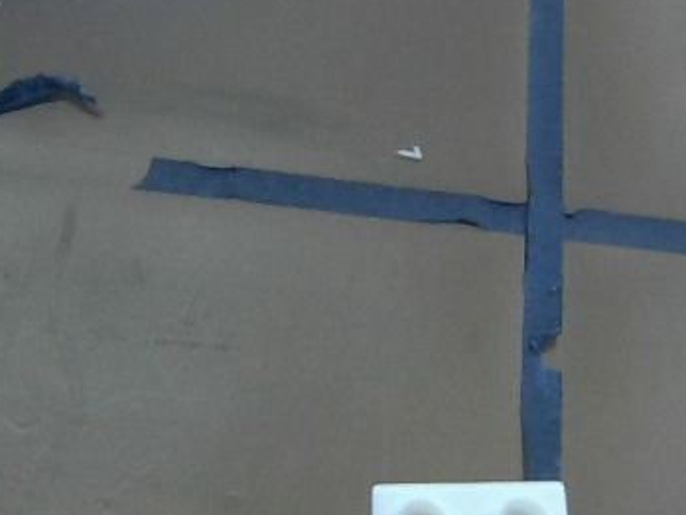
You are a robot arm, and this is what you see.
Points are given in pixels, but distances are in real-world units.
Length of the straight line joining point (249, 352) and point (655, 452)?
~9.7 cm

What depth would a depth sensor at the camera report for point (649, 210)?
~23.9 cm

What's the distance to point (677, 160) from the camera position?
~24.6 cm

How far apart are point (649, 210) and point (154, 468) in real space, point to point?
~14.0 cm

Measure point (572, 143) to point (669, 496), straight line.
~9.8 cm

